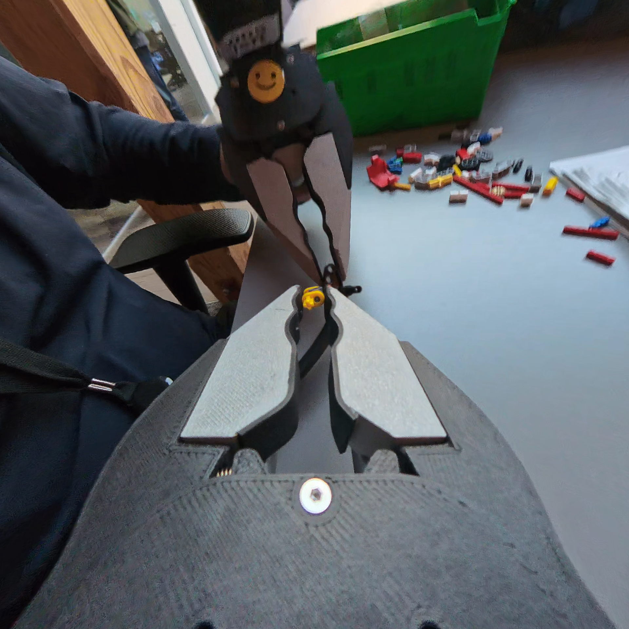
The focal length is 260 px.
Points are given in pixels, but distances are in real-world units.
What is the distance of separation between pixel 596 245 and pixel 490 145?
0.18m

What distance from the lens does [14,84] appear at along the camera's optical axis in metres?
0.24

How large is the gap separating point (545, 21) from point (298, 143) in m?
0.52

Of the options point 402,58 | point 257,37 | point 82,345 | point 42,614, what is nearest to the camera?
point 42,614

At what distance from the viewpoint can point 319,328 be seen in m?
0.22

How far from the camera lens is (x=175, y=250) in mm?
377

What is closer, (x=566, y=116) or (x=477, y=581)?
(x=477, y=581)

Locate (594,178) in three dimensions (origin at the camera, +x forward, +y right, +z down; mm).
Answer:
(228, 241, -118)

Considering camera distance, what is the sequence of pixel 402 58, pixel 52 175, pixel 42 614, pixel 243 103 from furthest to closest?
pixel 402 58
pixel 52 175
pixel 243 103
pixel 42 614

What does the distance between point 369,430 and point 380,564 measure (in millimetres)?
27

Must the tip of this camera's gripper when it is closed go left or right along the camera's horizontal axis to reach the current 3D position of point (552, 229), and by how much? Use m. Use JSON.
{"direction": "right", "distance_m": 0.196}

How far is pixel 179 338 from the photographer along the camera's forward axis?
28.7 centimetres

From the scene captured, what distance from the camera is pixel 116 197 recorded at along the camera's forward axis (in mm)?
357

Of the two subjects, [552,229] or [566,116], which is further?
[566,116]

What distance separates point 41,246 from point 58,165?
0.434 ft

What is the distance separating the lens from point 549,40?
41.2cm

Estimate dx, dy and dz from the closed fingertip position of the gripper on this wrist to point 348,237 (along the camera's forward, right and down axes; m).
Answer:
(0.045, 0.026, -0.044)

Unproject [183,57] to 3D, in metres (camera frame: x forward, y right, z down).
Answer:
(3.313, -1.643, -3.222)

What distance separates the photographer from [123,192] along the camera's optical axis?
1.150ft

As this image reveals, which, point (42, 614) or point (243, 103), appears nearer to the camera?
point (42, 614)

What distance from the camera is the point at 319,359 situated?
20.4 cm

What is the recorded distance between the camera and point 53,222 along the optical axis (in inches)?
9.17

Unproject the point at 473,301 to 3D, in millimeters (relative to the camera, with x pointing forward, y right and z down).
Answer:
(198, 120, -9)

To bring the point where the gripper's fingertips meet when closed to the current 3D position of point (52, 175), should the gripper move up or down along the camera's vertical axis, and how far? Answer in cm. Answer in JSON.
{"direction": "up", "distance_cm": 13.5}

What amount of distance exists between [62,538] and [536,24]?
32.45 inches

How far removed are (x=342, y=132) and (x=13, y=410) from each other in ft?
0.95

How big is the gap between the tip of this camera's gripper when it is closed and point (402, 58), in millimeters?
349
